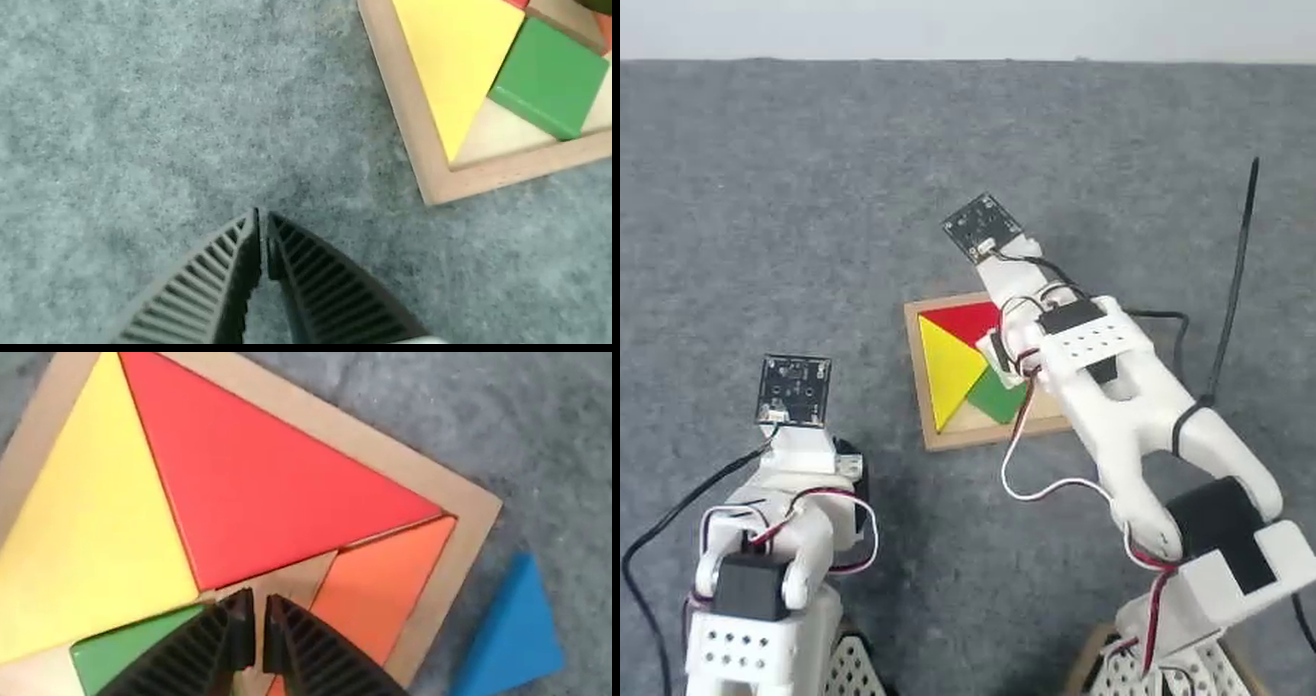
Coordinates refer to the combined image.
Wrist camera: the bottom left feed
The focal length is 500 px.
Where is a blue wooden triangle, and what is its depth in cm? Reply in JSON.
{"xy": [509, 637], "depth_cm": 14.1}
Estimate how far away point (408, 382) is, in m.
0.143
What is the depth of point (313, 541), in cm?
13.1
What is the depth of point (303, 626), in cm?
11.3
